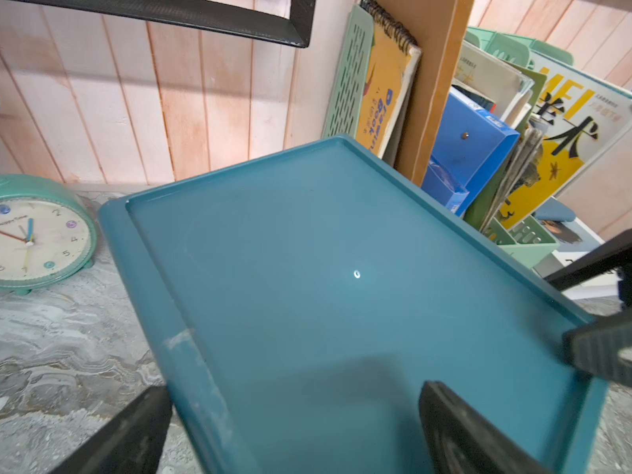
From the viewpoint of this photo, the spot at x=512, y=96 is 312 mm away.
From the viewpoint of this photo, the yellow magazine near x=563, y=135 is 414 mm away.
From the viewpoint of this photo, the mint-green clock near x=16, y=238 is 256 mm away.
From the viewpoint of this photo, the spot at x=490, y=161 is 323 mm away.
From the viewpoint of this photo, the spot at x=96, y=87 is 361 mm away.
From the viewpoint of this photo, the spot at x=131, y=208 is 133 mm away.
